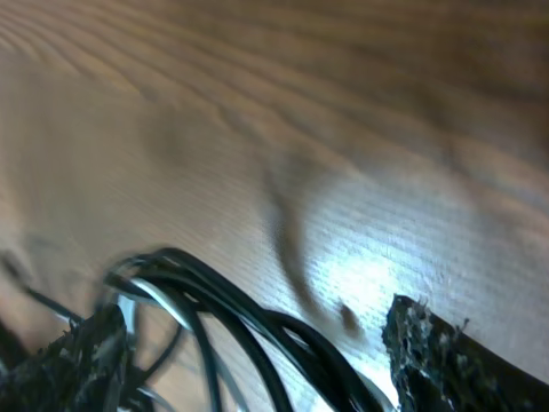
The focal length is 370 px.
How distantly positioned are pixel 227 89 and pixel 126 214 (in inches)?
5.69

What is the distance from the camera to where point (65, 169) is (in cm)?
34.6

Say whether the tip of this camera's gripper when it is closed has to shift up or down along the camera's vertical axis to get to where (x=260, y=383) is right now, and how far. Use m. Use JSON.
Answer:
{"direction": "down", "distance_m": 0.084}

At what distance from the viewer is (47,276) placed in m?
0.403

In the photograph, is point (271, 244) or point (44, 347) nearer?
point (271, 244)

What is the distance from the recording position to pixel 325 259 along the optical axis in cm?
20.8

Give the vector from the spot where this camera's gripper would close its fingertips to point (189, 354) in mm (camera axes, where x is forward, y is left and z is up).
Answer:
(189, 59, -81)

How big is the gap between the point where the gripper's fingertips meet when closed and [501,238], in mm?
123

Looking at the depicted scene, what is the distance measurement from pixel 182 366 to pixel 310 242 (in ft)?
0.538

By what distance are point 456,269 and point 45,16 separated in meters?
0.391

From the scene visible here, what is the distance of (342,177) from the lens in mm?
195

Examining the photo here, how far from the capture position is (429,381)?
8.3 cm

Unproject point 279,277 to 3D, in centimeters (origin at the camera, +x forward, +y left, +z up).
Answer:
(22.6, -0.3, -4.3)

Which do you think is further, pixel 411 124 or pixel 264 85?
pixel 264 85

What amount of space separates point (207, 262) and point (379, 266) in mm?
119

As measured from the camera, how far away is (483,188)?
0.533ft

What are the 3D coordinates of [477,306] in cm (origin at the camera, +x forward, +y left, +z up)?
(17.0, -8.9, -4.4)

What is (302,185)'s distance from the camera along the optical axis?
0.683 ft

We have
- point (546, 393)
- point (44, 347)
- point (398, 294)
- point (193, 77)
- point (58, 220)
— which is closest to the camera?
point (546, 393)

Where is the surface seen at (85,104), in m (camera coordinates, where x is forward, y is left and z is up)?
(0.311, 0.166, 0.089)

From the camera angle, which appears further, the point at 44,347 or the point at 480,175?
the point at 44,347

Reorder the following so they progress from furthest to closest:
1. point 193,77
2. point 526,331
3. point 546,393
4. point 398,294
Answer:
point 193,77 > point 398,294 > point 526,331 > point 546,393

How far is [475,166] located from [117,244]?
275mm

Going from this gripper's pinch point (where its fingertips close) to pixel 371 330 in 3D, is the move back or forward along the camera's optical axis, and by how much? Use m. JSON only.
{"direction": "forward", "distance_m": 0.104}

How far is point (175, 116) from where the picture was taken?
0.830 feet

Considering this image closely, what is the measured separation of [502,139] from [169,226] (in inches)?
8.33

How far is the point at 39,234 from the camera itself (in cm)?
39.8
